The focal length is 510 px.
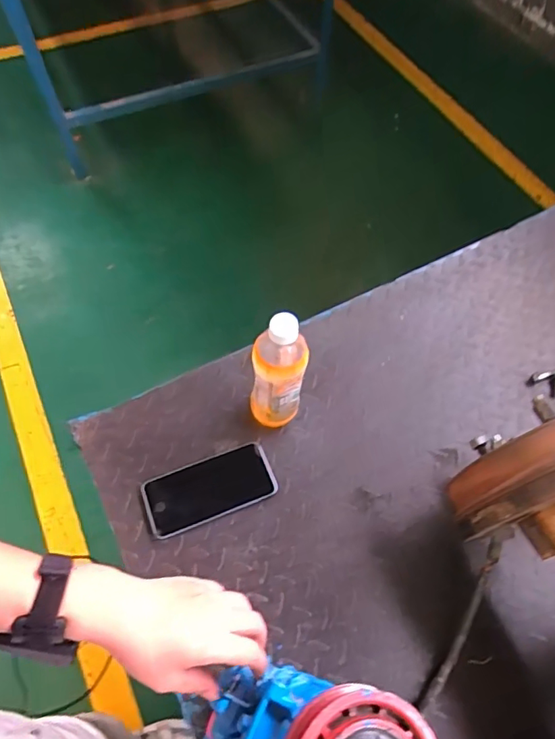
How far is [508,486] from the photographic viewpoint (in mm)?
492

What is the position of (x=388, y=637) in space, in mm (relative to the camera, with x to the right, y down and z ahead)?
(131, 317, 597)

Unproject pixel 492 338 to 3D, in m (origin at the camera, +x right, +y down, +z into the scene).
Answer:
(0.348, -0.051, 0.818)

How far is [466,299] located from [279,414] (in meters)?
0.397

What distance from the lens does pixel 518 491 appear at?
1.579 ft

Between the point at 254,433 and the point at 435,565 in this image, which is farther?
the point at 254,433

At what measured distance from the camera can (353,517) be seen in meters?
0.663

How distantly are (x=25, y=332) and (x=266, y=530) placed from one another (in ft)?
4.827

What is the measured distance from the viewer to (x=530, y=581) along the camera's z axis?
638 millimetres

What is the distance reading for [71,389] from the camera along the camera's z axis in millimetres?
1689

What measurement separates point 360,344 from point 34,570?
1.833 ft

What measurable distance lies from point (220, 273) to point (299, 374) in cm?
147.5

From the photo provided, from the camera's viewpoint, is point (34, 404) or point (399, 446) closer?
point (399, 446)

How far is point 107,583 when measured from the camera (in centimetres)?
40.3

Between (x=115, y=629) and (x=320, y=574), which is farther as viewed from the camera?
(x=320, y=574)

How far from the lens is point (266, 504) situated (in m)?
0.662

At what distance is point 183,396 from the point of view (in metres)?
0.729

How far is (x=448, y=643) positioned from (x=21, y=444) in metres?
1.301

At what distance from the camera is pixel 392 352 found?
79.1cm

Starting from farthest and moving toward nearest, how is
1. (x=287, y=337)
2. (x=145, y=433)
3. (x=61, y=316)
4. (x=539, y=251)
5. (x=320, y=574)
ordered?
(x=61, y=316) → (x=539, y=251) → (x=145, y=433) → (x=320, y=574) → (x=287, y=337)

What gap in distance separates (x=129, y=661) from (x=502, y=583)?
476 mm

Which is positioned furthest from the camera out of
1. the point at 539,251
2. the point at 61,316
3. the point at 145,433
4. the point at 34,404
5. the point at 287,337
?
the point at 61,316

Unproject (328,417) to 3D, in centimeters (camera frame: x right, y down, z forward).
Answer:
(7.4, 6.9, 73.6)
